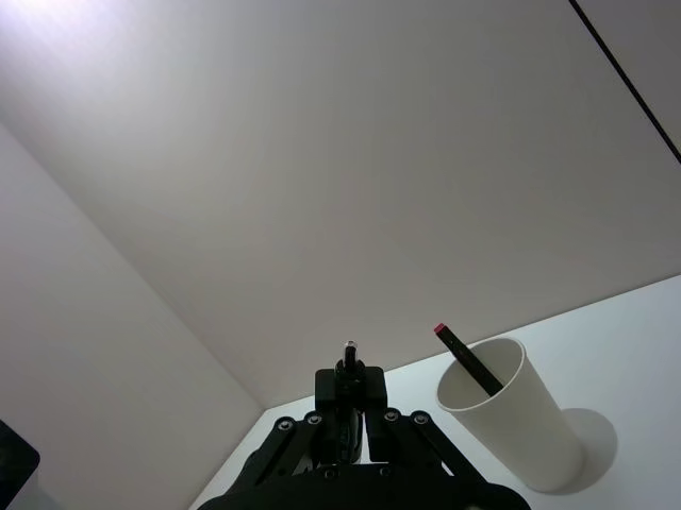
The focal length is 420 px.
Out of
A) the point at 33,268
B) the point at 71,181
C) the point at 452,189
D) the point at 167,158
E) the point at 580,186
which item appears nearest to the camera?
the point at 580,186

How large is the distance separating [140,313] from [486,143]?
78.6 centimetres

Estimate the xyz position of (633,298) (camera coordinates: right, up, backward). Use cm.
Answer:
(33.9, -4.9, -47.6)

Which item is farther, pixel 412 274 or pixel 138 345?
pixel 138 345

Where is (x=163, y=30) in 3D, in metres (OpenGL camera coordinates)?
(-0.249, 0.322, -0.592)

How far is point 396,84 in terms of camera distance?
489 mm

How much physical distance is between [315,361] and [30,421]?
20.03 inches

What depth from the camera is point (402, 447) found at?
135 mm

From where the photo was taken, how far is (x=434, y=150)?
51.0 centimetres

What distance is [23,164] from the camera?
0.877 metres

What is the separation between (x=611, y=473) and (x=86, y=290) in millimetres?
915

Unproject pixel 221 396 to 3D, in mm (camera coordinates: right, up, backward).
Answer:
(-265, -324, -957)

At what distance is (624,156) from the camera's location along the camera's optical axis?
42.3 centimetres

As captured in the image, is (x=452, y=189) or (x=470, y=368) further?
(x=452, y=189)

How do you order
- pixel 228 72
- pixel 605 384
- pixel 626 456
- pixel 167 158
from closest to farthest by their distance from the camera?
pixel 626 456
pixel 605 384
pixel 228 72
pixel 167 158

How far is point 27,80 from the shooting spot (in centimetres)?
78.7

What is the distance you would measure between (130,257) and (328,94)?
648mm

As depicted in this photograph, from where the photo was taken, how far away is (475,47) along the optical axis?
0.432 meters

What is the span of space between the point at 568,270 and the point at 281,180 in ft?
1.353

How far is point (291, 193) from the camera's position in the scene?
64.3 centimetres

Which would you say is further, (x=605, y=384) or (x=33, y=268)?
(x=33, y=268)

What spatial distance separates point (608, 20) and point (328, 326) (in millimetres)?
579

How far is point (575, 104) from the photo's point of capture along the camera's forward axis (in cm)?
41.9
